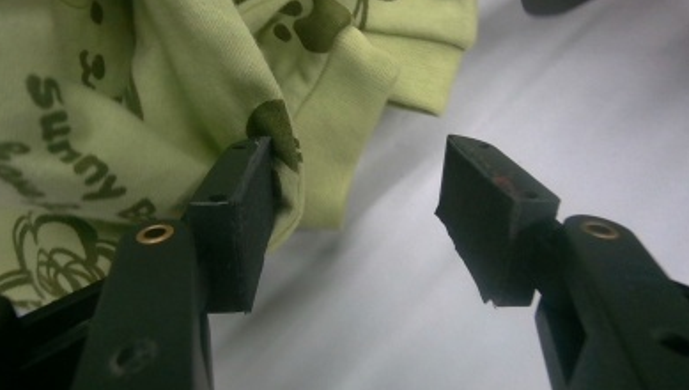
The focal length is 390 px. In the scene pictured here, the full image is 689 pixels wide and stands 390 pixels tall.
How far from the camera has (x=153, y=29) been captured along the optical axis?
0.333ft

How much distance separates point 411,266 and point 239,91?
0.083 m

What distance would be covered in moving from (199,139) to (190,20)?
0.102ft

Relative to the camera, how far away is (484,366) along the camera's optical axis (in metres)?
0.133

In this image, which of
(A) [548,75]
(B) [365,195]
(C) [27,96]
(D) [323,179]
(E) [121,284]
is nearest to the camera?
(E) [121,284]

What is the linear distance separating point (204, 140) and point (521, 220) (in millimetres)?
84

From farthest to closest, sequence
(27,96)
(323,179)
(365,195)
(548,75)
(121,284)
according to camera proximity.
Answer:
(548,75)
(365,195)
(323,179)
(27,96)
(121,284)

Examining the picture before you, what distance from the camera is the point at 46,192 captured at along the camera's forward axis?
0.295 feet

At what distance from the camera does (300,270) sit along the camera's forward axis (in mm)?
133

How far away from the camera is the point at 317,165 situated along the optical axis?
0.403 ft

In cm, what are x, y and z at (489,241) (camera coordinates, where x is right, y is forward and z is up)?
(3.2, 8.6, -1.0)

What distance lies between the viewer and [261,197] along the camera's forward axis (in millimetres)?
94

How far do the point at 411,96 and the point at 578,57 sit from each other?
0.098 metres

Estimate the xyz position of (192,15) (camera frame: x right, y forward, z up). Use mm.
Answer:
(-37, 92, 44)

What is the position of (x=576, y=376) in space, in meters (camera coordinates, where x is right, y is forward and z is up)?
(0.038, 0.064, -0.030)

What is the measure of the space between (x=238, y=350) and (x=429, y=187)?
3.51 inches

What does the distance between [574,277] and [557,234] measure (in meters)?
0.011

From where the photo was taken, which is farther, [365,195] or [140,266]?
[365,195]

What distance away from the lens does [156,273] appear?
0.205ft

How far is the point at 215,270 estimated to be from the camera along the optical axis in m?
0.079

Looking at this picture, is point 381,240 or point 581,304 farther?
point 381,240

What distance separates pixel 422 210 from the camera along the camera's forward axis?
146mm
